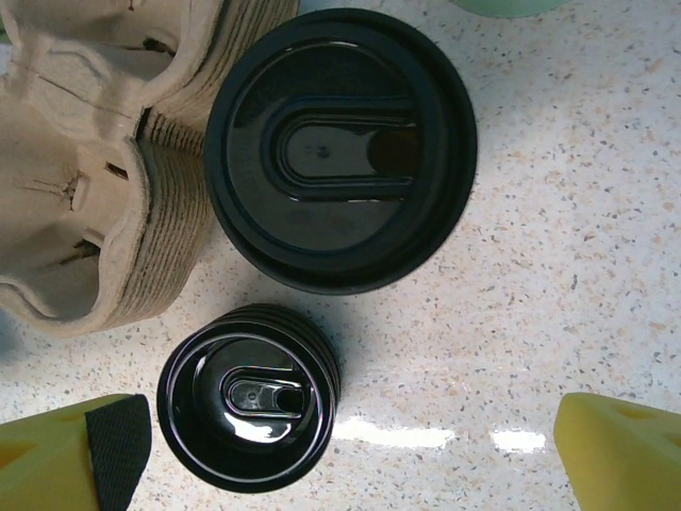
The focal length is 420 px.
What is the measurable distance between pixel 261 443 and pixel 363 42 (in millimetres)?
198

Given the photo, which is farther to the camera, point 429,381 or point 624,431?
point 429,381

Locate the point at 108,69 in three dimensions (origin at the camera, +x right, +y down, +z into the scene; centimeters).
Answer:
(-9.3, -7.6, 16.4)

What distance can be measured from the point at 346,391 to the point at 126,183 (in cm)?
16.8

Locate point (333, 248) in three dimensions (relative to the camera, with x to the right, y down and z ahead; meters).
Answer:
(-0.003, -0.003, 0.123)

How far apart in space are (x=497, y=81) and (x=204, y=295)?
0.21 metres

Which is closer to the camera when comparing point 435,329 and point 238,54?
point 238,54

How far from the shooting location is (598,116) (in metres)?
0.21

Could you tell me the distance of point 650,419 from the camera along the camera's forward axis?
0.07m

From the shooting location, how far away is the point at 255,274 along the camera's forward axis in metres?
0.26

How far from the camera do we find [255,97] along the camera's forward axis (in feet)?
0.41

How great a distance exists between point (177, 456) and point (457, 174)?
193 mm

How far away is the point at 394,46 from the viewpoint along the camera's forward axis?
0.11 metres

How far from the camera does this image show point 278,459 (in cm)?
21.5

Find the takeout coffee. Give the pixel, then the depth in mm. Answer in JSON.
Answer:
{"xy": [341, 149], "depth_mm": 122}

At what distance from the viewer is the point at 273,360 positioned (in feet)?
0.71

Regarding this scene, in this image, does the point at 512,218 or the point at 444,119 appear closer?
the point at 444,119

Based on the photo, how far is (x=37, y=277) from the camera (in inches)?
7.61
